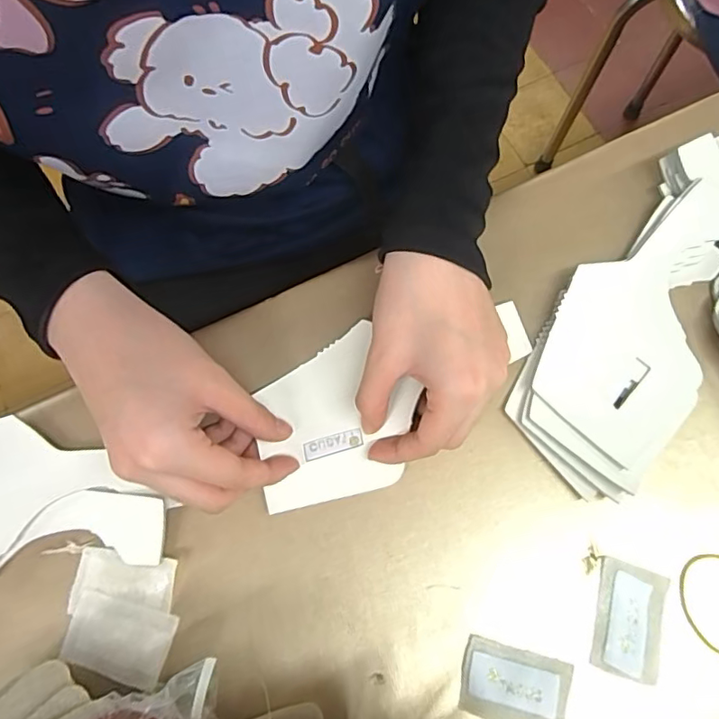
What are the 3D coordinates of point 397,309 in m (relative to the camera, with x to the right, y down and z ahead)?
(0.019, -0.025, 0.271)

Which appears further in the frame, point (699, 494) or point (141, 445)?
point (699, 494)

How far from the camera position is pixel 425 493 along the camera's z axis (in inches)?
12.20

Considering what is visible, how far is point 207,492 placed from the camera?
0.285 meters

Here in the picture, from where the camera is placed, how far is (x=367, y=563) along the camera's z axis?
0.303 m

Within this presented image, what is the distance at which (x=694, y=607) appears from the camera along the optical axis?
0.921ft

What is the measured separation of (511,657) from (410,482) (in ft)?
0.335

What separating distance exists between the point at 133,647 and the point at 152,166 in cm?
26.2

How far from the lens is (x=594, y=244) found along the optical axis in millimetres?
349

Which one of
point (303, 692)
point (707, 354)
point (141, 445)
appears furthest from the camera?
point (707, 354)

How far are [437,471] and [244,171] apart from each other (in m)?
0.211

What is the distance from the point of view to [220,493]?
29.0 centimetres

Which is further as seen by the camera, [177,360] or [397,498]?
[397,498]

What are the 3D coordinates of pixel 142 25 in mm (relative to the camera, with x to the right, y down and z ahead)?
(-96, -149, 242)

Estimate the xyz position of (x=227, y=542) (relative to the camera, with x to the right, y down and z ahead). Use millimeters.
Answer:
(-72, 101, 310)

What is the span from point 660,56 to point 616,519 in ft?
3.426

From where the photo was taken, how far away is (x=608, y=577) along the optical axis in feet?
0.947

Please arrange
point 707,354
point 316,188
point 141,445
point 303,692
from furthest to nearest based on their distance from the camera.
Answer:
point 316,188 → point 707,354 → point 303,692 → point 141,445

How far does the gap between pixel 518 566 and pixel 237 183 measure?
0.909 ft

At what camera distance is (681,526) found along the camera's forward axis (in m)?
0.293

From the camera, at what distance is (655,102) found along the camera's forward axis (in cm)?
112.0

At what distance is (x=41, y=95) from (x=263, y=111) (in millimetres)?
102

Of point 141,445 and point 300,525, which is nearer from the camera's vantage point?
point 141,445
